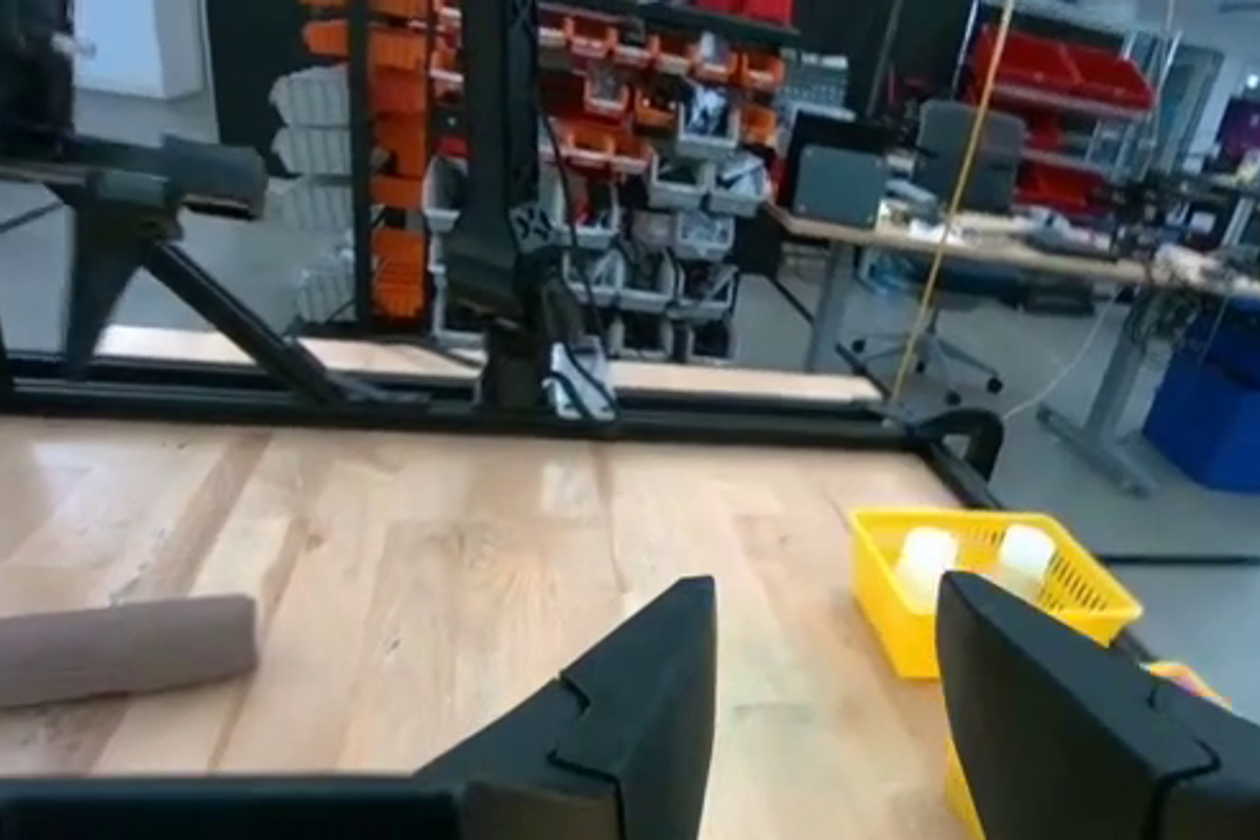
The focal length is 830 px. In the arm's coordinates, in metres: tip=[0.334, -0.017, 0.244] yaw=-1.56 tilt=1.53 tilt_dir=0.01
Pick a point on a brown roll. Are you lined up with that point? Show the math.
Brown roll: at (108, 649)
Spot straight below the gripper: below the image
Offset right in the image ≈ -0.270 m
Offset up in the image ≈ 0.212 m
Image right, in the arm's axes = (cos(yaw), sin(yaw)) = (cos(-1.56), sin(-1.56)) = (0.011, -1.000)
Image up, in the arm's axes = (-sin(yaw), cos(yaw)) = (1.000, 0.011)
Move = offset right · image right + offset up · image up = -0.270 · (0.011, -1.000) + 0.212 · (1.000, 0.011) = (0.209, 0.272) m
Goal = tip + move = (0.334, -0.017) + (0.209, 0.272) = (0.543, 0.255) m
Distance to move = √(0.209² + 0.272²) = 0.343 m
Lined up (within 0.02 m)? 0.343 ≥ 0.02, so no
